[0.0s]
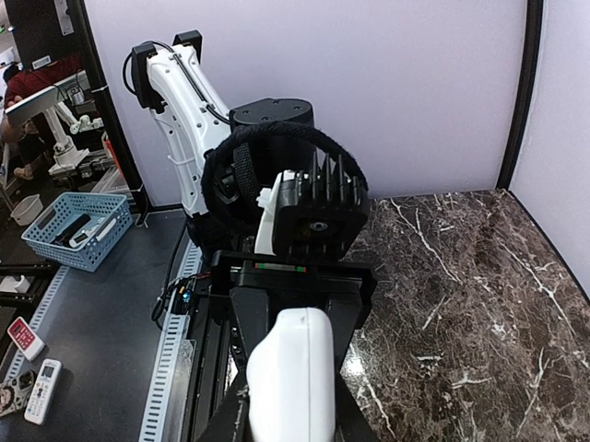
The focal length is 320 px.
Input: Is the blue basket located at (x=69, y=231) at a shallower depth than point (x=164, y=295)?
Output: no
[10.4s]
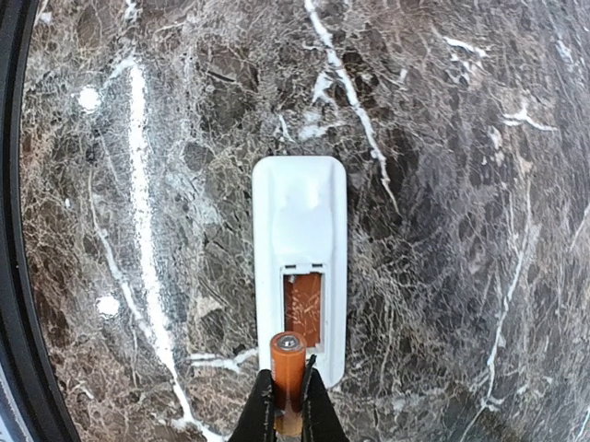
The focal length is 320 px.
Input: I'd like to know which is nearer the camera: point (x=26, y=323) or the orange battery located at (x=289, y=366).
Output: It's the orange battery located at (x=289, y=366).
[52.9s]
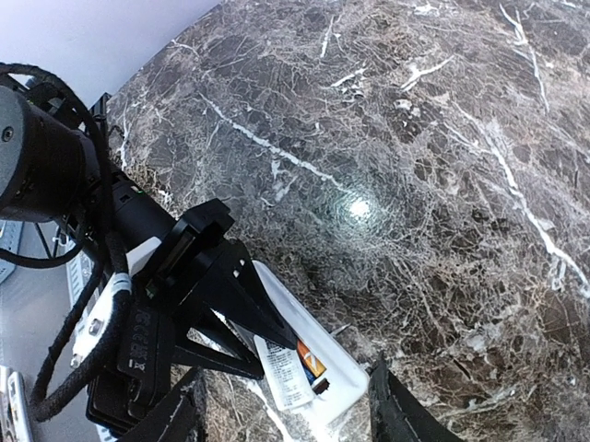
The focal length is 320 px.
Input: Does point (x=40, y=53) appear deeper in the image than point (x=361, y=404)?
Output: yes
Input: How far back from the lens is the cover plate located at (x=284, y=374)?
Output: Depth: 185 millimeters.
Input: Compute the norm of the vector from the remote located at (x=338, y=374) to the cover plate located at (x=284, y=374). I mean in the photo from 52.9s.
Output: Around 34 millimeters, point to point.
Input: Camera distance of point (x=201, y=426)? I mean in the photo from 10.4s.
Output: Roughly 177 millimeters.
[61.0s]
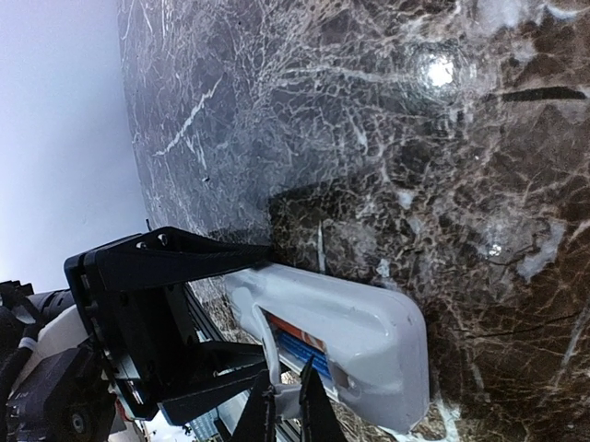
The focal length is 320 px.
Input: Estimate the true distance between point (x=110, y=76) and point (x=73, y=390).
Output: It's about 671 millimeters.
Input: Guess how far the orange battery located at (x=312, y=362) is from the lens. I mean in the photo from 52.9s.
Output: Looks like 189 millimeters.
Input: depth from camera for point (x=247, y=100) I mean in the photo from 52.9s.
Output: Looks like 343 millimeters.
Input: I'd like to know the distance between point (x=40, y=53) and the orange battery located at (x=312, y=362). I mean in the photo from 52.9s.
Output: About 710 millimeters apart.
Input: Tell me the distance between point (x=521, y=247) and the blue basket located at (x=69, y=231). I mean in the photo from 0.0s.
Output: They're about 1133 millimeters apart.
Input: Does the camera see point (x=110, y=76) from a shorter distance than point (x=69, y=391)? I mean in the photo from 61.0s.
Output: no
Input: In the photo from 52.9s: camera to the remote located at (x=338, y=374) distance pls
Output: Roughly 180 millimeters.
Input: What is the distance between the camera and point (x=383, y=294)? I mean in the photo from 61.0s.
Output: Around 87 millimeters.
